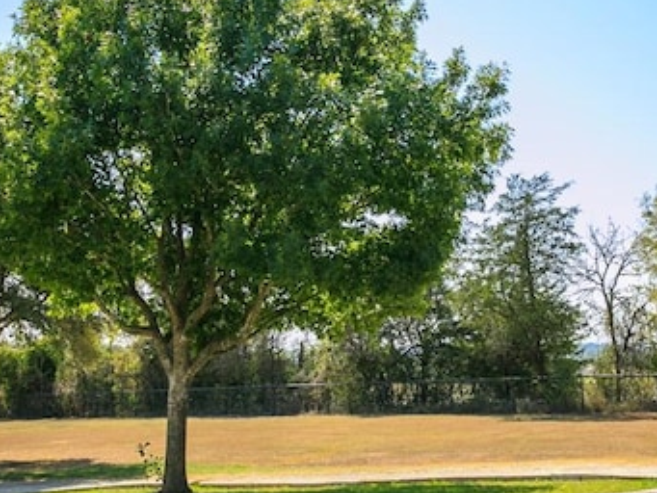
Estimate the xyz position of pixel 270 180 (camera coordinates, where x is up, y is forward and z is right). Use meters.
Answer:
(0.92, 12.73, -0.79)

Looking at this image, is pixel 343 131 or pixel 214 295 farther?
pixel 214 295

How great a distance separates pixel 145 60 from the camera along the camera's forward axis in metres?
13.3

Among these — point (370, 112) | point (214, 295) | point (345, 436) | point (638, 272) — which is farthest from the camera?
point (638, 272)

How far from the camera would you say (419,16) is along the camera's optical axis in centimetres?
1613

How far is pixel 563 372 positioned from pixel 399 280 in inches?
1483

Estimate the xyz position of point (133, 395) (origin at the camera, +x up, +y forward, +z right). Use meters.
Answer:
(-9.47, 60.03, -12.29)

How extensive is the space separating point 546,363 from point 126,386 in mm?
27362

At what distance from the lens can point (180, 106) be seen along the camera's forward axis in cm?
1296

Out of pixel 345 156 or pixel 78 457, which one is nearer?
pixel 345 156

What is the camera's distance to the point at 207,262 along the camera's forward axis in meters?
15.0

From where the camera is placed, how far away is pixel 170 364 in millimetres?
16058

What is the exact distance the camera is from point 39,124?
13556 mm

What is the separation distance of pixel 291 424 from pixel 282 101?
110ft

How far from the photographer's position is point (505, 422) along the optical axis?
128 ft

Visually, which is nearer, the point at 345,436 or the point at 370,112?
the point at 370,112

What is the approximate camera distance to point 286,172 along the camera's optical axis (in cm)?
1259

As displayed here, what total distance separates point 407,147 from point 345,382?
41.9 meters

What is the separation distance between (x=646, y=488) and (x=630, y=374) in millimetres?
33222

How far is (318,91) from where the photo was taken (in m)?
13.1

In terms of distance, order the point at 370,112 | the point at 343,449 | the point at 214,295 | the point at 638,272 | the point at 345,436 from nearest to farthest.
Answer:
1. the point at 370,112
2. the point at 214,295
3. the point at 343,449
4. the point at 345,436
5. the point at 638,272

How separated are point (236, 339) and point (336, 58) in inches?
203

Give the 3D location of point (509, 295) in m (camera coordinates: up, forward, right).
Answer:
(-2.74, 50.44, 10.10)
